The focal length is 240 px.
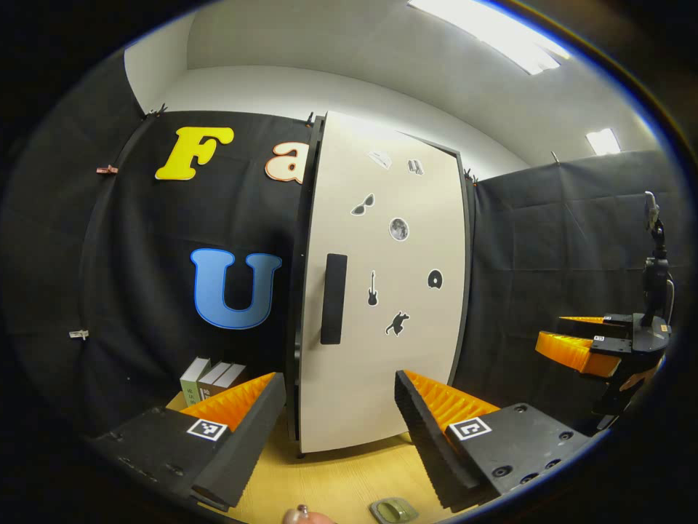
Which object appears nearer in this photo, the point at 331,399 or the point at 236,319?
the point at 331,399

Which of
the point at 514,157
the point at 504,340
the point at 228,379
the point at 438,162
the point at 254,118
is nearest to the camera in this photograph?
the point at 228,379

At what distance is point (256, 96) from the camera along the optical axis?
2.833 feet

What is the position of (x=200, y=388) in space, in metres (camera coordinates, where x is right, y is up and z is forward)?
(-0.326, -0.318, 0.365)

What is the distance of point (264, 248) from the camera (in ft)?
2.691

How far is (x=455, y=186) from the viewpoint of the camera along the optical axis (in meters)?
0.515

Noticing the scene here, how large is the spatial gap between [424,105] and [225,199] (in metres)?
1.882

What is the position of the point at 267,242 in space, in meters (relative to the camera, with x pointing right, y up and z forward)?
(-0.302, 0.083, 0.829)

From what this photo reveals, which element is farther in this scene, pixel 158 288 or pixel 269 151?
pixel 269 151

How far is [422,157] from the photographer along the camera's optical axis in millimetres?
472

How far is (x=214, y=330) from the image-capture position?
2.303ft

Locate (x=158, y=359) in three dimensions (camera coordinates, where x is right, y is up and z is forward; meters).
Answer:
(-0.702, -0.412, 0.572)

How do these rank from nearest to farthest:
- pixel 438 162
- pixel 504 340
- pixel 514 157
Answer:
pixel 438 162
pixel 504 340
pixel 514 157

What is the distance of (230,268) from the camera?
75.1 centimetres

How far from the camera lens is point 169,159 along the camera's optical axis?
605 mm

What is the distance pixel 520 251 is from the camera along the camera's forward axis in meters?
1.022

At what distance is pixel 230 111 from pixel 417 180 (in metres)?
0.940

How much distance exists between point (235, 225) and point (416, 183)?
0.644m

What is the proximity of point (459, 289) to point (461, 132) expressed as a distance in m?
2.038

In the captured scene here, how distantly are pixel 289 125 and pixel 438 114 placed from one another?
58.48 inches

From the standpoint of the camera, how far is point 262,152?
832 millimetres

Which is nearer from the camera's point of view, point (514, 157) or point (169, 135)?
point (169, 135)

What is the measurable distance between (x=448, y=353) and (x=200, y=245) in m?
0.849
